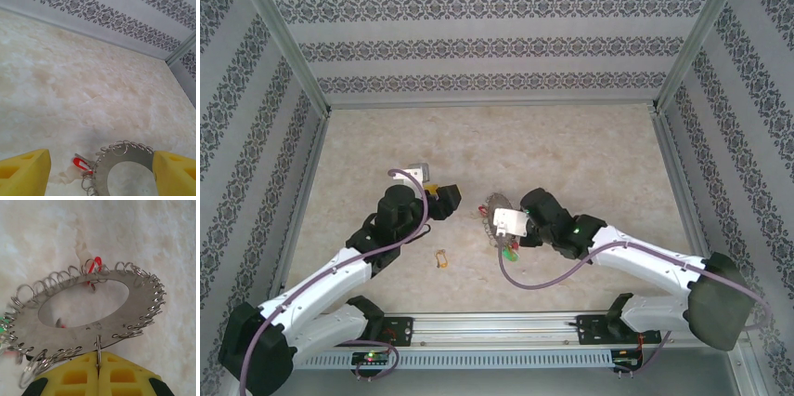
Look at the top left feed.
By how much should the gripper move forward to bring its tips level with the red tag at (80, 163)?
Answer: approx. 137 mm
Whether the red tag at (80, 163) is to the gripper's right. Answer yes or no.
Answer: no
